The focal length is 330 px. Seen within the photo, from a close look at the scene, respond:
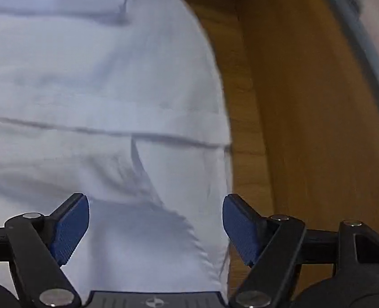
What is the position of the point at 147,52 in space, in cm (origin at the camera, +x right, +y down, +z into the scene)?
(-3.8, -9.4, 29.9)

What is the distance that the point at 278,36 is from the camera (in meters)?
0.30

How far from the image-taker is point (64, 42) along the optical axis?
0.28 metres

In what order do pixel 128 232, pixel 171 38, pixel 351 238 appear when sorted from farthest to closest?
pixel 171 38, pixel 128 232, pixel 351 238

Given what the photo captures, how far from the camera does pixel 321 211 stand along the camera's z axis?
216 mm

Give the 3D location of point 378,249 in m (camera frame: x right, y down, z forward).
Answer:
(0.050, 0.026, 0.076)

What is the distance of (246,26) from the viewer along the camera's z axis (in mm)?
377

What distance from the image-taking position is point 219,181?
25.6 cm

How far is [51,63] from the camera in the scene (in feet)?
0.86

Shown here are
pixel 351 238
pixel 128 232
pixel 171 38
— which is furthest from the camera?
pixel 171 38

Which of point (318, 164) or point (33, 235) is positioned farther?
point (318, 164)

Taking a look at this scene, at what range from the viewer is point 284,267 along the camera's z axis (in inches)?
2.92

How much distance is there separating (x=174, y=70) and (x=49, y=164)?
0.463ft

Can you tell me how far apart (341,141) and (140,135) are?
5.77 inches

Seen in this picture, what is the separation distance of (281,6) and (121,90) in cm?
18.0

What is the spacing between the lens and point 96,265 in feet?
0.65

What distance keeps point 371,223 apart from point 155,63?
22.3cm

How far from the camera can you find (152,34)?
31.3 cm

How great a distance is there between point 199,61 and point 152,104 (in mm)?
71

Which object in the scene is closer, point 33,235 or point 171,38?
point 33,235

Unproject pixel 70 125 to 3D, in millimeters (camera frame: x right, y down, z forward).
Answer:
(-89, -20, 238)

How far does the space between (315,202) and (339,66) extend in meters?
0.10
